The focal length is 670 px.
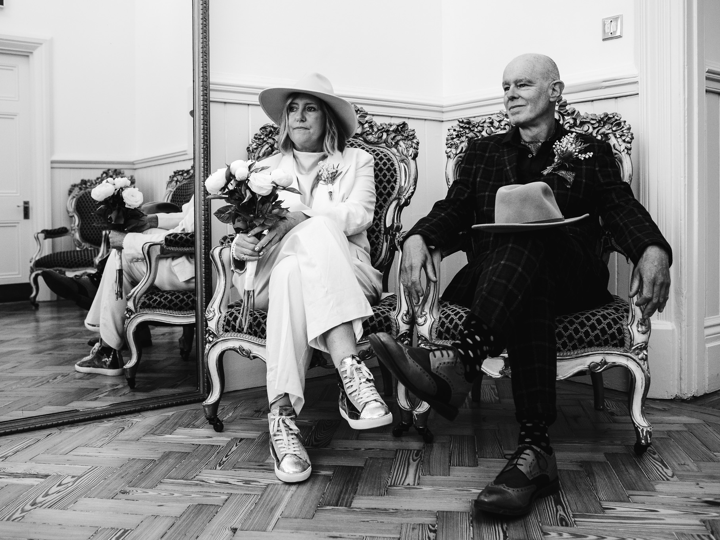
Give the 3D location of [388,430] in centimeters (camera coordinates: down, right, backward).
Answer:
(60, 11, -249)

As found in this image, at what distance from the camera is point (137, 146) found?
2773mm

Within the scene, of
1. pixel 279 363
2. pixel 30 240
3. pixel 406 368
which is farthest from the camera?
pixel 30 240

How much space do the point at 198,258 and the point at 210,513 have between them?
1.36 metres

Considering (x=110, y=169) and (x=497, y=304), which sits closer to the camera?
(x=497, y=304)

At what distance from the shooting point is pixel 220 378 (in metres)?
2.48

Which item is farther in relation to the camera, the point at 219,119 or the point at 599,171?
the point at 219,119

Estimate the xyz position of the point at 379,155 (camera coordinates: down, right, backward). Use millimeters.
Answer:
(-496, 86, -2878)

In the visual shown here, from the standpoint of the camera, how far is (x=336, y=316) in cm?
211

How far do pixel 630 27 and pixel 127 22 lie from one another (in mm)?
2126

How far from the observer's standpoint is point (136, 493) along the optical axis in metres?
1.87

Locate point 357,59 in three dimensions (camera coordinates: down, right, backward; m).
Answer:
(-1.08, -0.01, -3.41)

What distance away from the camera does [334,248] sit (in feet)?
7.17

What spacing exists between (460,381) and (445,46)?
244cm

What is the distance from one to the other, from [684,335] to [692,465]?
88cm

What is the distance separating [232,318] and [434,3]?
2.24 metres

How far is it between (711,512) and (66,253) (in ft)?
7.80

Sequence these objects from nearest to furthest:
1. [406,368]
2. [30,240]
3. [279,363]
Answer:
[406,368], [279,363], [30,240]

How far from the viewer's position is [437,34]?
12.1 ft

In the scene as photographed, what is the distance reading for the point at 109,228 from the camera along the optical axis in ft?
9.05

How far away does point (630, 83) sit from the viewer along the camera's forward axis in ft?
9.43

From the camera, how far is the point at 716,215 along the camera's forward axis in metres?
2.97
